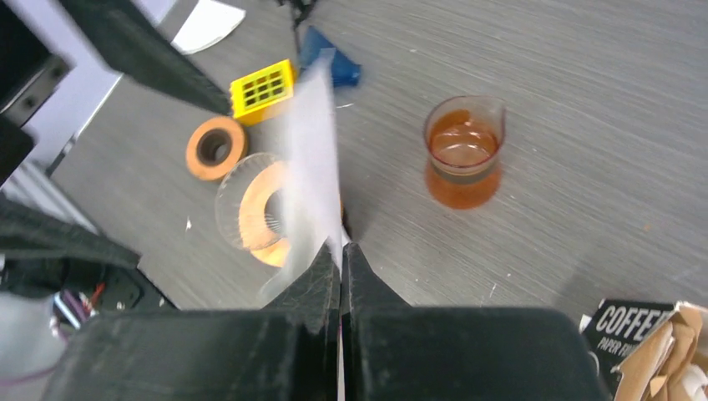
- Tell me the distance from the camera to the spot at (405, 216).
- It's about 455 mm away.
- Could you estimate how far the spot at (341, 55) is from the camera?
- I'd estimate 494 mm.
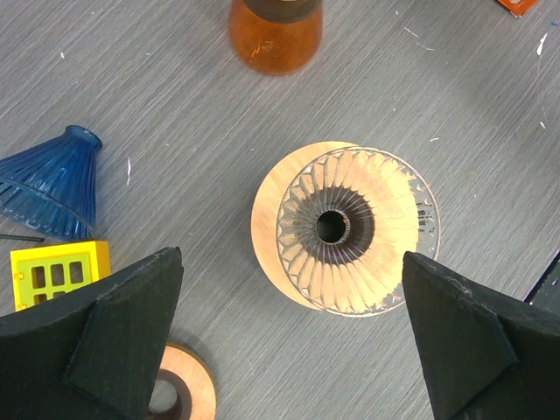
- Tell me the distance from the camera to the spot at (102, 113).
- It's about 352 mm away.
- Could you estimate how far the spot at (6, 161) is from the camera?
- I'd estimate 279 mm.
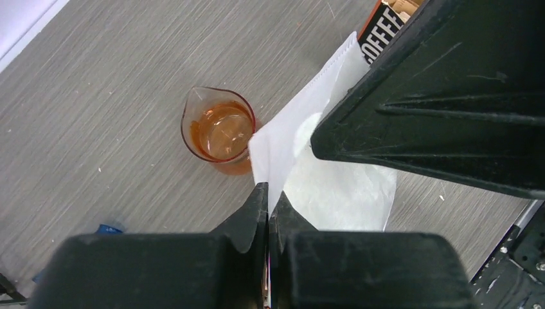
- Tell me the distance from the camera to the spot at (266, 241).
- It's about 84 mm away.
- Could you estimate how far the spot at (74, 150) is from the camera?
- I'd estimate 395 mm.
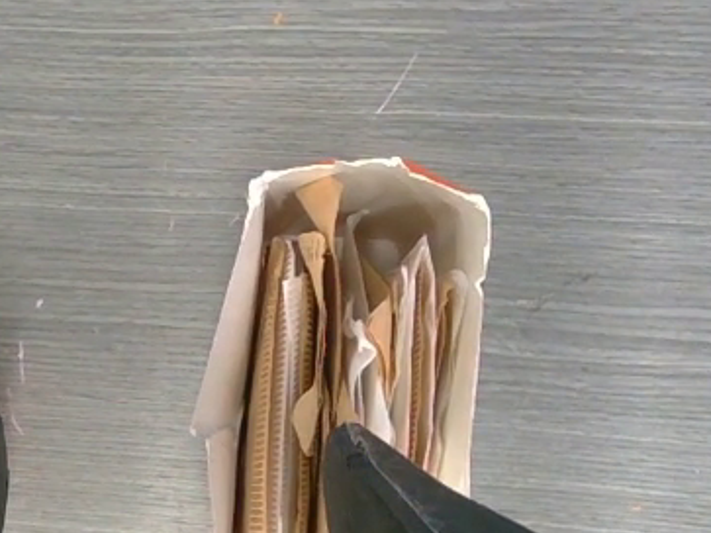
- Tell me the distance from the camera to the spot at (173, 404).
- It's about 329 mm away.
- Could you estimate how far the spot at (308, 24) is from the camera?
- I'd estimate 347 mm.
